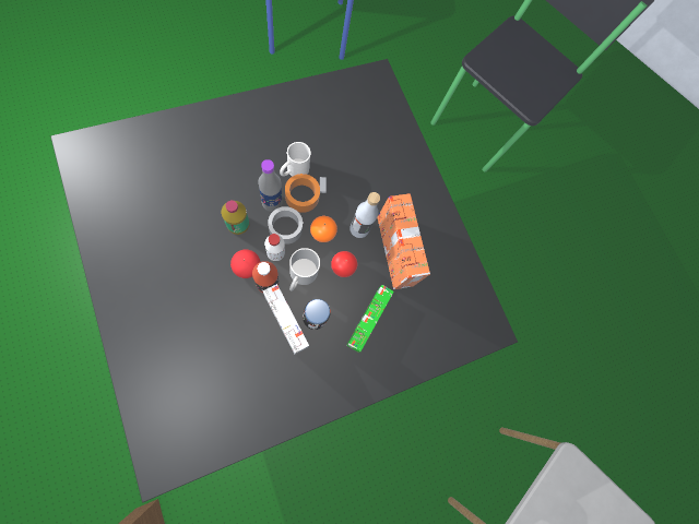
Prompt: Say how far the point at (x=255, y=262) is from the bottle located at (x=270, y=187). Answer in a sentence.
Response: That's roughly 0.21 m.

Prompt: i need the depth for the point at (x=255, y=262)
Tell me briefly.
Response: About 1.10 m from the camera.

Prompt: How much further away from here is the point at (x=24, y=295) than the box located at (x=402, y=242)? Answer in a sentence.
Response: That's about 0.65 m.

Prompt: How far are the box located at (x=402, y=242) and the jar located at (x=316, y=313) from each other? Tell me briefly.
Response: About 0.29 m.

Prompt: The point at (x=296, y=150) is how far from the point at (x=695, y=503)? Answer in a sentence.
Response: I get 2.38 m.

Prompt: Who's closer to the camera, the point at (x=118, y=161) or the jar located at (x=316, y=313)? Tell me briefly.
Response: Looks like the jar located at (x=316, y=313).

